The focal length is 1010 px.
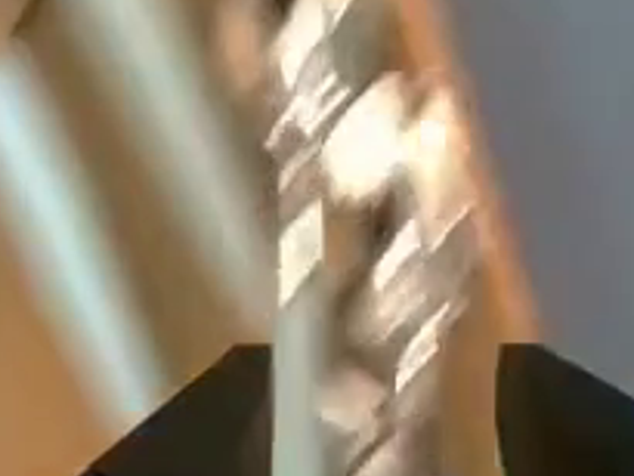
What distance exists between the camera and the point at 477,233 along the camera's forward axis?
0.17 metres

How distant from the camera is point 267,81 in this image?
0.576 feet

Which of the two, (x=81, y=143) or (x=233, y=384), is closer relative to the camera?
(x=233, y=384)

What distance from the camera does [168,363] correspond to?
0.635ft

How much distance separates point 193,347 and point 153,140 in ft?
0.13

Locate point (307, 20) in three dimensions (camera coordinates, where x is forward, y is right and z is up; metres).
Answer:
(0.170, -0.002, 0.037)

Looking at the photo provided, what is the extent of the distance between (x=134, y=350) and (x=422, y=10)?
0.08 m

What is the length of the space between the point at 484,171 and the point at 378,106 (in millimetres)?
22

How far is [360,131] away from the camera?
0.562 feet

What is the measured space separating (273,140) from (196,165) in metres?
0.02

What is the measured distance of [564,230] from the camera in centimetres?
17.2

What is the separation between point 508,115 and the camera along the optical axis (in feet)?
0.57

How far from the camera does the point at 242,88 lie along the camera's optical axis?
0.590 ft

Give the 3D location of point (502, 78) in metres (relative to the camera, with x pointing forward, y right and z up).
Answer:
(0.172, 0.032, 0.027)

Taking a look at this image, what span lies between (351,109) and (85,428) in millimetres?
86

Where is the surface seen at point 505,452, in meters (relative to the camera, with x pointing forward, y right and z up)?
(0.106, 0.020, -0.022)

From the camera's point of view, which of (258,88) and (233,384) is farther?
(258,88)

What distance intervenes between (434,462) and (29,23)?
0.11 meters

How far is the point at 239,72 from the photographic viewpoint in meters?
0.18

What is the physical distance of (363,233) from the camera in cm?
17.2
